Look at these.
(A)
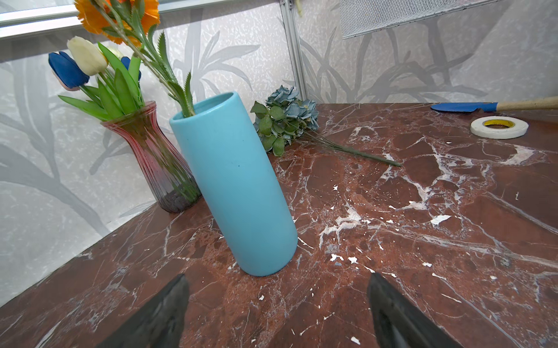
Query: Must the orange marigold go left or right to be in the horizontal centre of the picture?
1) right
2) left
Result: 1
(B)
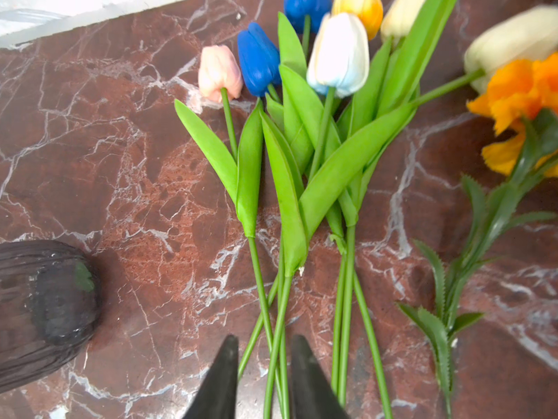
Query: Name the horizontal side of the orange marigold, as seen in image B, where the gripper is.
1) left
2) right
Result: 1
